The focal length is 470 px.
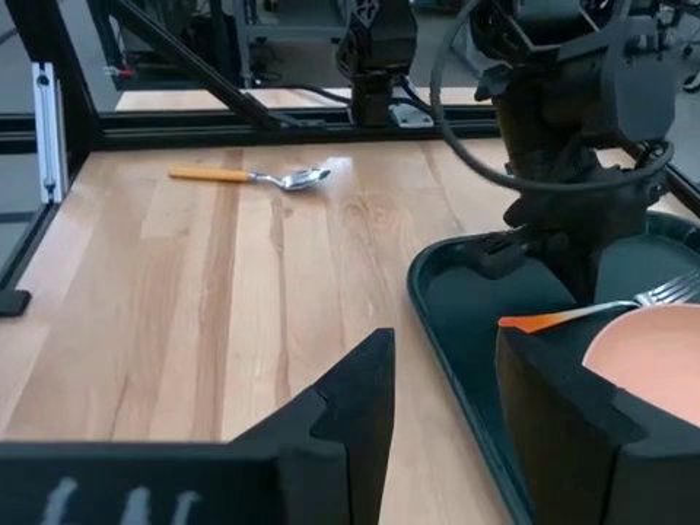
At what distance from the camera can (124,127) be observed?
2.019ft

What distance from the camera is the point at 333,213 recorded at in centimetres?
51.1

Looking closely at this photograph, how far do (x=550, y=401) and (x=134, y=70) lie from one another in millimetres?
2629

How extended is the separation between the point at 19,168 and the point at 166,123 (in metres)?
0.17

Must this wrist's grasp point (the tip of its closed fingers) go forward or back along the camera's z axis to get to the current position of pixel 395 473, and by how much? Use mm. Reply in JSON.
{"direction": "forward", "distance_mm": 194}

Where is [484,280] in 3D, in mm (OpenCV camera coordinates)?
(127, 17, 433)

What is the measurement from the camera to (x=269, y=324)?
1.297 feet

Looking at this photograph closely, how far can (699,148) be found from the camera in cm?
231.3

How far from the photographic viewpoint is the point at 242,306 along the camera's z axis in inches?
16.12

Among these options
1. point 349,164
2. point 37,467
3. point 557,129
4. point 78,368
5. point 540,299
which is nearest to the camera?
point 37,467

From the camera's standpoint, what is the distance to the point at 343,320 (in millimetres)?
399

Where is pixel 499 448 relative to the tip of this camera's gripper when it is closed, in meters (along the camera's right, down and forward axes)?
(0.077, 0.105, 0.197)

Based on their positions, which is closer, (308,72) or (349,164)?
(349,164)

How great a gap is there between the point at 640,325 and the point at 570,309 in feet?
0.19

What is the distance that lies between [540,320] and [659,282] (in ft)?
0.50

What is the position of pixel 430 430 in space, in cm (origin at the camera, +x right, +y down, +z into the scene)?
(5.6, 11.6, 32.3)

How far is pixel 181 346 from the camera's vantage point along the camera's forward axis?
0.38m

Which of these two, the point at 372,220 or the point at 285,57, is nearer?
the point at 372,220

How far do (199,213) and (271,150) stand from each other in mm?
146

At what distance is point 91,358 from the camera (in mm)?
372

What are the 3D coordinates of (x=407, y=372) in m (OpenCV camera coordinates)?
(0.045, 0.084, 0.358)

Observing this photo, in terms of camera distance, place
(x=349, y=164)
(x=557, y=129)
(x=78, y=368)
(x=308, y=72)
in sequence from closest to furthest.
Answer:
(x=557, y=129) → (x=78, y=368) → (x=349, y=164) → (x=308, y=72)

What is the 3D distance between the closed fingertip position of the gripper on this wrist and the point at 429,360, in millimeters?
268

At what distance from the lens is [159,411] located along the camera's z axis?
0.34 metres

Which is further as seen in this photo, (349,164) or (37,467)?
(349,164)

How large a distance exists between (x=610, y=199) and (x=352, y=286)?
223 mm

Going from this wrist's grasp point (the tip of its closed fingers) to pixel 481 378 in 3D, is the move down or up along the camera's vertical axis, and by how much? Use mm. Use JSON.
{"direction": "down", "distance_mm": 70}
